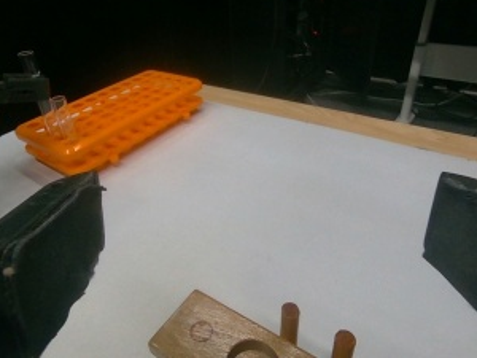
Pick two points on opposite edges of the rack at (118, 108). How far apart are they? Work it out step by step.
True span ≈ 25.1 cm
Edges: (35, 158), (203, 84)
Span in the image = √((203 − 35)² + (158 − 84)²) = 184 px
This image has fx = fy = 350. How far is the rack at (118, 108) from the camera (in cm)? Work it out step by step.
Depth = focal length × true span ÷ span in the image = 350 × 25.1 ÷ 184 = 47.7 cm
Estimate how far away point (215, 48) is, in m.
1.694
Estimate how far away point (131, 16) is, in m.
1.396
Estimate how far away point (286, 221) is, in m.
0.334
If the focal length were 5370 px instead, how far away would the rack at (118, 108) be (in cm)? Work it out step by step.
Depth = focal length × true span ÷ span in the image = 5370 × 25.1 ÷ 184 = 732.5 cm
